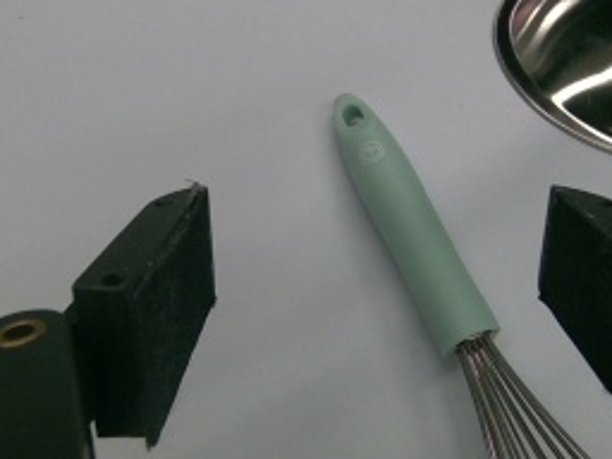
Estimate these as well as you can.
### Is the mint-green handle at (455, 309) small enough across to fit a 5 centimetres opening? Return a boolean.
true

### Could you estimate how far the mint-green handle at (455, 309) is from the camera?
17.8 centimetres from the camera.

